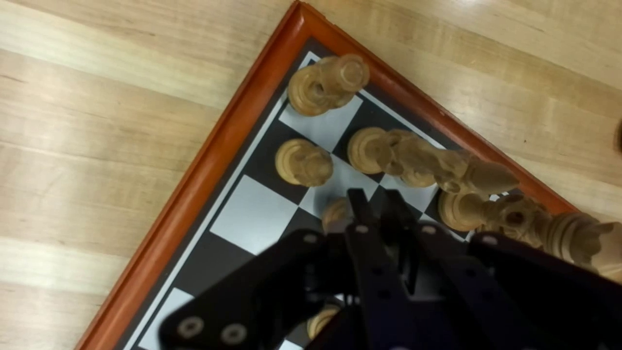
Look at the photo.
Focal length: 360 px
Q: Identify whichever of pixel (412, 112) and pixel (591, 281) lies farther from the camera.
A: Pixel (412, 112)
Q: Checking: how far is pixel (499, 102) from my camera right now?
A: Around 0.274 m
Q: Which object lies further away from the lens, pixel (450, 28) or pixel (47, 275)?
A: Pixel (450, 28)
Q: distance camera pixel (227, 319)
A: Around 0.085 m
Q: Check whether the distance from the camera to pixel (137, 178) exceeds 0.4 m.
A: No
